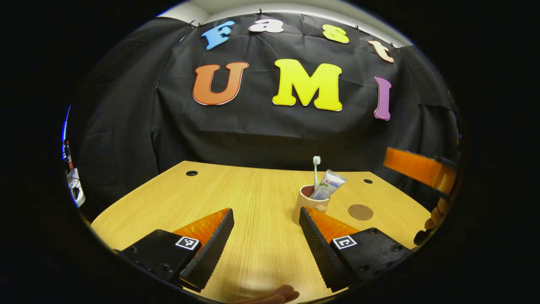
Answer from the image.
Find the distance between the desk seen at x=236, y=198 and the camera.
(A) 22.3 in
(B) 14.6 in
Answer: B
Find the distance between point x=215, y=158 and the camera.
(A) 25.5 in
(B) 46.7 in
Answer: A
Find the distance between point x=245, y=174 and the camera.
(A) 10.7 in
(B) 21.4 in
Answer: B
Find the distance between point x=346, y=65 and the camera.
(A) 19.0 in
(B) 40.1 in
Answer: A
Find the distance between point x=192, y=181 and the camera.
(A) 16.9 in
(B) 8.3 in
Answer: A
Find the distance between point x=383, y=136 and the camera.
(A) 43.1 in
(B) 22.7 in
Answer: B
